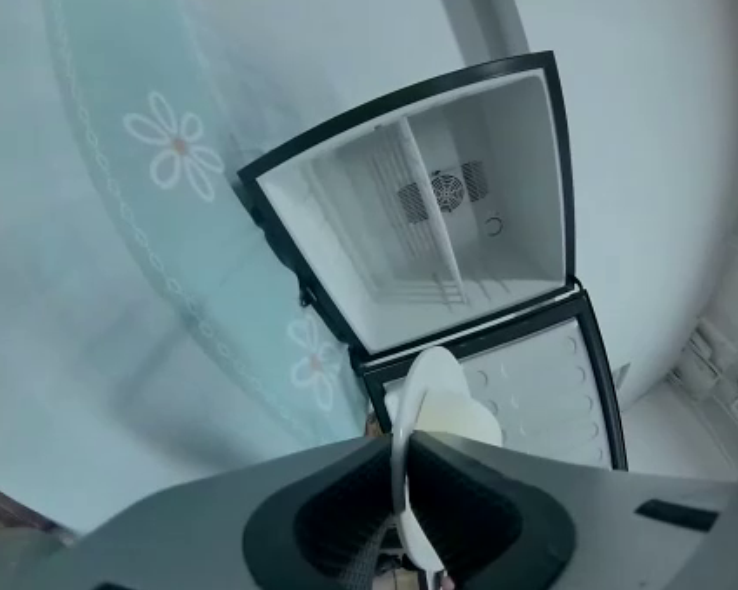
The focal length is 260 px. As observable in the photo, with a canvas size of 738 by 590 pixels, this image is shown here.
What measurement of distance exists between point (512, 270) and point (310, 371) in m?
0.436

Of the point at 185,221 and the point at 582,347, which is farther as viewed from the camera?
the point at 582,347

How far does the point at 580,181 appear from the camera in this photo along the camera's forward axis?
2.392 ft

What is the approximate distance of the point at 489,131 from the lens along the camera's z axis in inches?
17.35

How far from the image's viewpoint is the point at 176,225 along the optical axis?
9.57 inches

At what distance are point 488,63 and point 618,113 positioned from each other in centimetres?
86.3

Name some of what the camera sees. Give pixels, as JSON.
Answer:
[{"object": "plate", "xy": [427, 418]}]

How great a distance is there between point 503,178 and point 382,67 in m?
0.396

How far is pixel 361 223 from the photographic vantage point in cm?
57.4

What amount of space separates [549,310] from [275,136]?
25.31 inches

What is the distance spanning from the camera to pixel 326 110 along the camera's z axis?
0.572 metres

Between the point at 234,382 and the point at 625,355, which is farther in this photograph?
the point at 625,355

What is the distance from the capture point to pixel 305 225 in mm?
421

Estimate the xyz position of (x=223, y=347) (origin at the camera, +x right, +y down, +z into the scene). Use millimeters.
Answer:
(-149, 52, 255)

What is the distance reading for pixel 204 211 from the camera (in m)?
0.287

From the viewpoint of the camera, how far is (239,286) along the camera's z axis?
0.308 meters

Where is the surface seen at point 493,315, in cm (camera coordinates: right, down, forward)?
(22.7, 3.9, 44.5)
